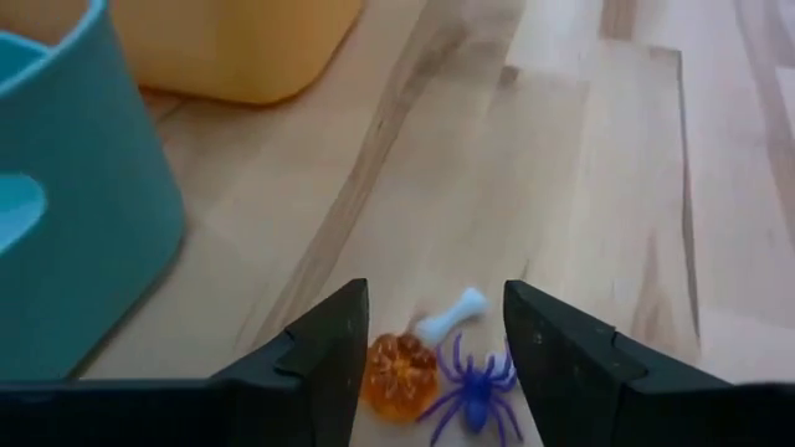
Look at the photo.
Between the small white bone at [431, 329] and the teal bin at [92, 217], which sits closer to the tool tip? -> The small white bone
How far does the small purple spider sit from the gripper fingertips (mm)? -> 32 millimetres
